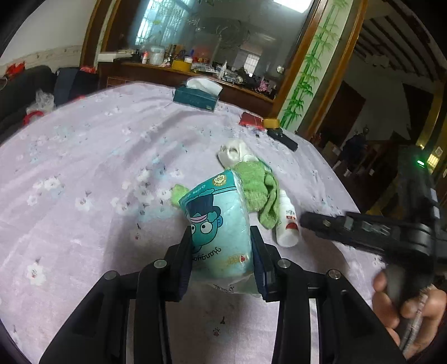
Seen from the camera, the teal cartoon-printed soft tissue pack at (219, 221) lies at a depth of 0.108m.
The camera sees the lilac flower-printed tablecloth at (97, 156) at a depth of 0.209m.
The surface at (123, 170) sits 0.203m from the camera.
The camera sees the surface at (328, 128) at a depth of 3.837m.
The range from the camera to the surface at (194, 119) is 0.430m.
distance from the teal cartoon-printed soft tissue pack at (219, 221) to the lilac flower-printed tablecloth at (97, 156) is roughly 0.223m
